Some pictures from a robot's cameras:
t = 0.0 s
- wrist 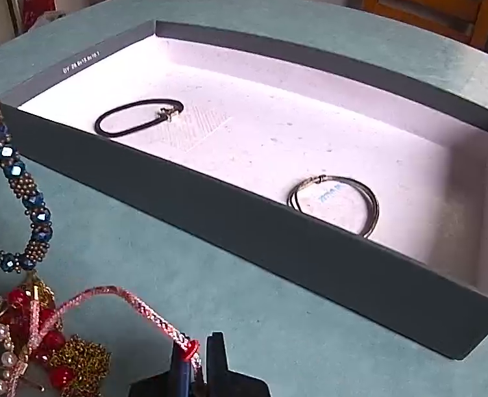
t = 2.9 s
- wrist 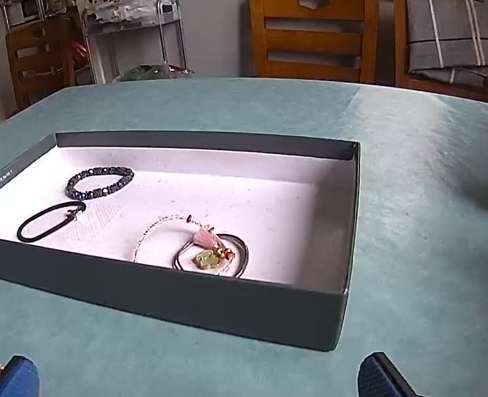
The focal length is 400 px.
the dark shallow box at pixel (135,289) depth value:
200 millimeters
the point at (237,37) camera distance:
1356 millimeters
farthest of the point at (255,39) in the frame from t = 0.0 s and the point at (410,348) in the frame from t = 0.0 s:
The point at (255,39) in the frame from t = 0.0 s
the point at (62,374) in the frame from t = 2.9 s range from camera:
177 millimeters
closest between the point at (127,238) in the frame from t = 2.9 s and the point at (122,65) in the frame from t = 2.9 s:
The point at (127,238) in the frame from t = 2.9 s
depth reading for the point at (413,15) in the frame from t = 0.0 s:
1064 millimeters
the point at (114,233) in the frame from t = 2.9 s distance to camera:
282 millimeters
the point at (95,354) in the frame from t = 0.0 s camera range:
136 millimeters
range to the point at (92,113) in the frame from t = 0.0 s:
278 millimeters
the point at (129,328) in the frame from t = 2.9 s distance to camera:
206 millimeters
